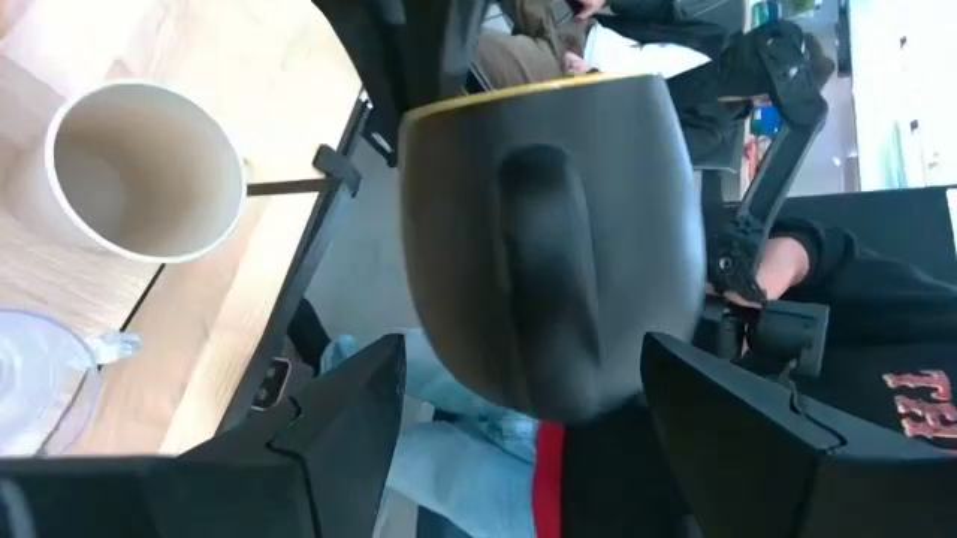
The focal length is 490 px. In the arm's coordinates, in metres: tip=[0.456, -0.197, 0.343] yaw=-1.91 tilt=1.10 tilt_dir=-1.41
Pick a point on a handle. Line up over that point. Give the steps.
Handle: at (546, 269)
Where the gripper would land: (93, 337)
Gap right in the image ~ 0.017 m
Gap up in the image ~ 0.022 m
Image right, in the arm's axes = (cos(yaw), sin(yaw)) = (cos(-1.91), sin(-1.91)) = (-0.333, -0.943)
Image up, in the arm's axes = (-sin(yaw), cos(yaw)) = (0.943, -0.333)
Move = gap right * image right + gap up * image up = 0.017 * (-0.333, -0.943) + 0.022 * (0.943, -0.333) = (0.015, -0.023) m
New position = tip + move = (0.456, -0.197) + (0.015, -0.023) = (0.471, -0.220) m
Distance to move = sqrt(0.015**2 + (-0.023)**2) = 0.027 m
Lined up to begin with (within 0.02 m)? 0.027 >= 0.02, so no
